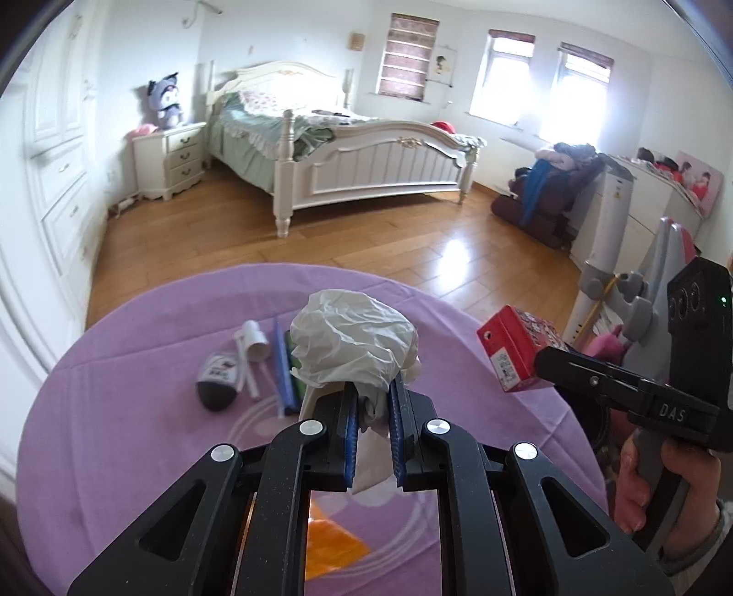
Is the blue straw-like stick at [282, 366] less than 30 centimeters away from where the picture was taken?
Yes
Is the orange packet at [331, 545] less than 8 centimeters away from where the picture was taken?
No
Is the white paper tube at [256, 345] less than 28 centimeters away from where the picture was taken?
Yes
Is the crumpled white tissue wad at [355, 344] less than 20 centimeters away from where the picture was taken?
Yes
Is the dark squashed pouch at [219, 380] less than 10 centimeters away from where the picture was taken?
No
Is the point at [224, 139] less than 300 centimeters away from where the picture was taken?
Yes
